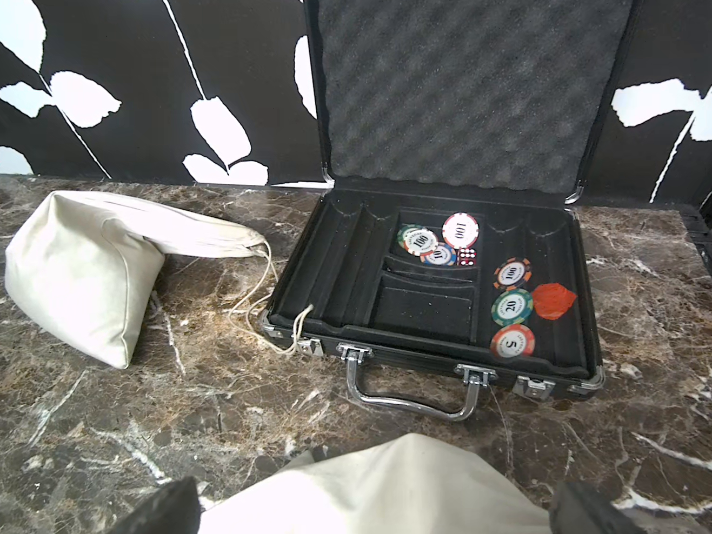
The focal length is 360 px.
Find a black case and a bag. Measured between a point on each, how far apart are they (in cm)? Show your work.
Black case: at (467, 52), depth ≈ 35.4 cm
Bag: at (88, 248), depth ≈ 33.2 cm
Gap across the image ≈ 39.5 cm
Depth gap = 35.4 - 33.2 = 2.2 cm
Distance = √(gap across the image² + depth gap²) = √(39.5² + 2.2²) = 39.6 cm
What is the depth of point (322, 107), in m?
0.420
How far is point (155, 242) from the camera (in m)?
0.402
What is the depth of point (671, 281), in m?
0.377
